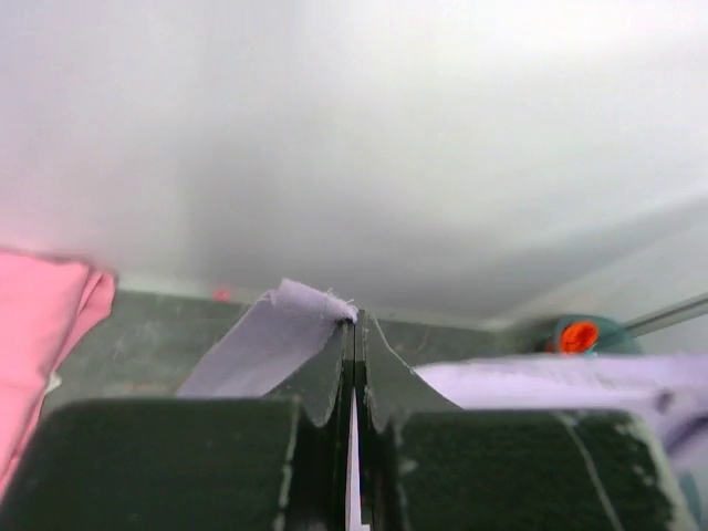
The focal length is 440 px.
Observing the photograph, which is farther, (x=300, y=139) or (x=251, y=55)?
(x=300, y=139)

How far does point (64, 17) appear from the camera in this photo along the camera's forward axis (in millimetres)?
248

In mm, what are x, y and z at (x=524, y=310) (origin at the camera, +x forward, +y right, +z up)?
(758, 288, -76)

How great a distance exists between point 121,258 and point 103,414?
20.44 inches

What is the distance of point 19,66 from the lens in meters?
0.272

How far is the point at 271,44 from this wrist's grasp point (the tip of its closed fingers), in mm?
210

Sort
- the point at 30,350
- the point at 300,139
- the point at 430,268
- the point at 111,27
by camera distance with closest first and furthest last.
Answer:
the point at 111,27
the point at 300,139
the point at 30,350
the point at 430,268

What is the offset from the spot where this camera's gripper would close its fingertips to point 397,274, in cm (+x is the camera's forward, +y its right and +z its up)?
(43.5, 5.2, 0.8)

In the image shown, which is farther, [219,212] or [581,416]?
[219,212]

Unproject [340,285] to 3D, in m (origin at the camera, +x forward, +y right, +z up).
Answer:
(0.601, -0.028, -0.026)

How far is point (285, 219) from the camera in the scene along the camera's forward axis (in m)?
0.449

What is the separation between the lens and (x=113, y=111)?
1.011 ft

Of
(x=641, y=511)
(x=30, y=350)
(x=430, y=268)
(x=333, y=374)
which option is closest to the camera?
(x=641, y=511)

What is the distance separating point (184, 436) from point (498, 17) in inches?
12.20

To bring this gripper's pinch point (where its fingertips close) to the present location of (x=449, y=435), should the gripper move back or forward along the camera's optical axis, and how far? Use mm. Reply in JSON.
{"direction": "back", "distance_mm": 117}

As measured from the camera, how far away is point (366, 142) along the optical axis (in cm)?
35.9

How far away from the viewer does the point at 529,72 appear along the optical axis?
310 mm

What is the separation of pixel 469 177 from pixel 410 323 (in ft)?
1.120

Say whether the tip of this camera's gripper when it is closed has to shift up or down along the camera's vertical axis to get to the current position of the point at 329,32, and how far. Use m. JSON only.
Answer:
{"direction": "up", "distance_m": 0.166}

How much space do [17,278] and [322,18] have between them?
40.9cm

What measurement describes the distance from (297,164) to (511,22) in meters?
0.194

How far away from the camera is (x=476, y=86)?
0.318 m

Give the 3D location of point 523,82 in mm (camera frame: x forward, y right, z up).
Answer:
(318, 121, 136)

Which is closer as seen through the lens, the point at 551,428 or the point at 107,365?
the point at 551,428

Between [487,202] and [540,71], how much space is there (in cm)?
16.1

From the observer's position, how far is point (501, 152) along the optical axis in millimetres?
385

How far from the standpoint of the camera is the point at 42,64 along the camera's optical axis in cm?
27.2
